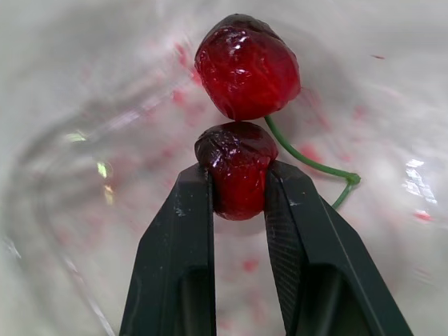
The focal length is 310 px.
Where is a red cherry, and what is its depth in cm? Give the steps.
Position in the image: (236, 151)
Endpoints: (226, 123), (257, 214)
Apparent span = √((257 - 226)² + (214 - 123)²) = 96 px
Real span ≈ 2.9 cm
Distance = focal length × real span / apparent span = 310 × 2.9 / 96 = 9.4 cm
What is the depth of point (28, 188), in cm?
10.8
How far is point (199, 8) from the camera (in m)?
0.105
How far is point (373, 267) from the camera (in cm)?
6.1
